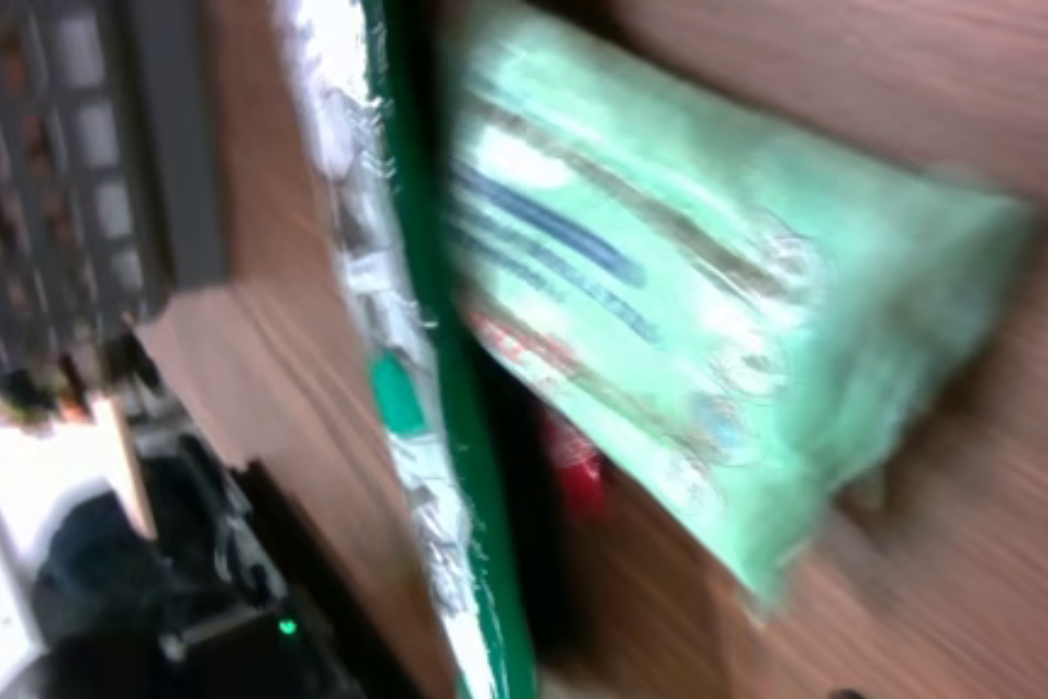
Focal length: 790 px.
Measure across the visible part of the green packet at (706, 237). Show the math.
Actual size ~ 6.9 cm
Opposite edges: (619, 463), (756, 112)
Size in pixels = sqrt((756 - 619)**2 + (463 - 112)**2) = 377 px
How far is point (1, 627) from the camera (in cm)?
249.4
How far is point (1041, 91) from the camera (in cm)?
11.0
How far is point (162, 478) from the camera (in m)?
2.315
